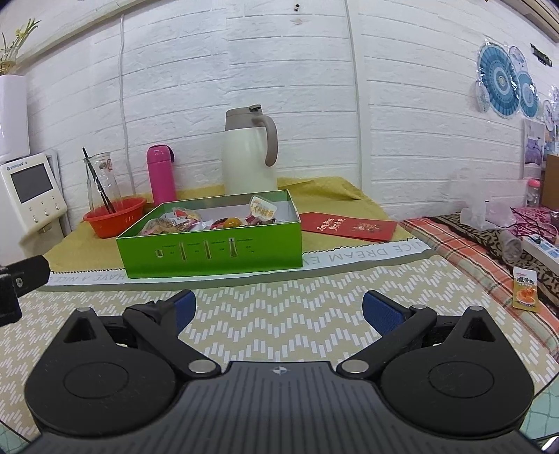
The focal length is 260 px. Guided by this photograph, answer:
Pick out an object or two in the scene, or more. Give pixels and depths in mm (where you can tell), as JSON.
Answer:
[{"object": "single orange snack packet", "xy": [525, 288]}, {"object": "striped blanket", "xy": [465, 251], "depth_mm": 501}, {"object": "red bowl", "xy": [114, 217], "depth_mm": 527}, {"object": "red envelope", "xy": [349, 226], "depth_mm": 504}, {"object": "glass carafe", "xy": [101, 182]}, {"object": "green box", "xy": [213, 250], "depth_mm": 351}]

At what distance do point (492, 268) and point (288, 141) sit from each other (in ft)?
1.978

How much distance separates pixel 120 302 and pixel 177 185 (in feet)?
1.505

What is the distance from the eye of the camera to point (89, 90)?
554 mm

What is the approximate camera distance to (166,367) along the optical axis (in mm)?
52

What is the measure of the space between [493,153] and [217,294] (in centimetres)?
107.2

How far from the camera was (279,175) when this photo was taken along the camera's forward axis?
28.14 inches

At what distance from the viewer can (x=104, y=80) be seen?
21.82 inches

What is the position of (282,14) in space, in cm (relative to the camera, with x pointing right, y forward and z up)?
(0.4, 55.0, 59.5)

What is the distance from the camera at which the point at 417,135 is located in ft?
2.308

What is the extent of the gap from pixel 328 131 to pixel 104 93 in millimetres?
684

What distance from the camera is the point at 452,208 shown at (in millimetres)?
801

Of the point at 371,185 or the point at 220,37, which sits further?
the point at 371,185

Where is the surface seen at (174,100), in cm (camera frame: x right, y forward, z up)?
(-29.4, 61.2, 34.6)

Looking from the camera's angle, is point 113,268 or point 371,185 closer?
point 113,268

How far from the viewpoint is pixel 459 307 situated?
24.0 centimetres

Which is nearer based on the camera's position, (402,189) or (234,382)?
(234,382)

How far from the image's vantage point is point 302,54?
1.972 ft
